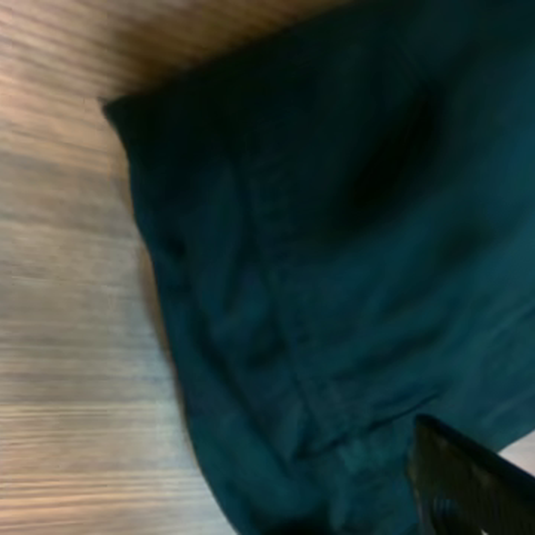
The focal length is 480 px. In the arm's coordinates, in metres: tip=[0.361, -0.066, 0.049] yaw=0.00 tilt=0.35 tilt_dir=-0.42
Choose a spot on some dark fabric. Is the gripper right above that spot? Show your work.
Dark fabric: pixel (404, 185)
Spot straight below the gripper: (135, 272)
Error right in the image ≈ 0.090 m
Error up in the image ≈ 0.016 m
Image right, in the arm's axes = (cos(yaw), sin(yaw)) = (cos(0.00), sin(0.00)) = (1.000, 0.000)
Image up, in the arm's axes = (-sin(yaw), cos(yaw)) = (0.000, 1.000)
Move = error right × image right + error up × image up = 0.090 × (1.000, 0.000) + 0.016 × (0.000, 1.000) = (0.090, 0.016) m
New position = tip + move = (0.361, -0.066) + (0.090, 0.016) = (0.451, -0.050) m
Distance to move = √(0.090² + 0.016²) = 0.091 m
Lined up (within 0.02 m)? 0.091 ≥ 0.02, so no
